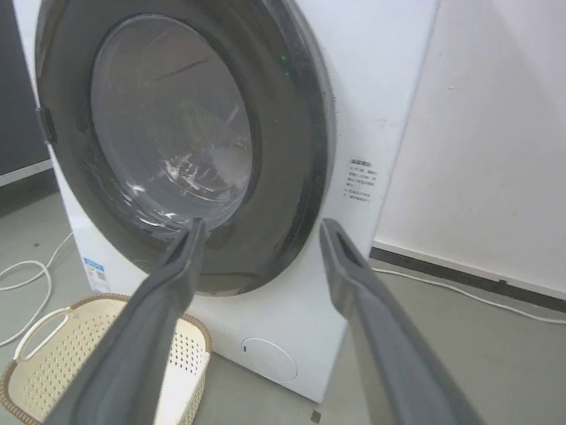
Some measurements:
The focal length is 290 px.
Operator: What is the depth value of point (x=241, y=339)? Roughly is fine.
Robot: Approx. 54 centimetres.
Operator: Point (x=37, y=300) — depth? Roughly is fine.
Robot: Approx. 68 centimetres.
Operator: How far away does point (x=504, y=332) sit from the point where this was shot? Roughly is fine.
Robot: Approx. 76 centimetres.
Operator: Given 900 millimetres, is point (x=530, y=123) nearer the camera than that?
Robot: Yes.
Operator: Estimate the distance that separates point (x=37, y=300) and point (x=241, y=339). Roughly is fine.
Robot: Approx. 58 centimetres.
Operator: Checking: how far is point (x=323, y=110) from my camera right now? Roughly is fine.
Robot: Approx. 27 centimetres.
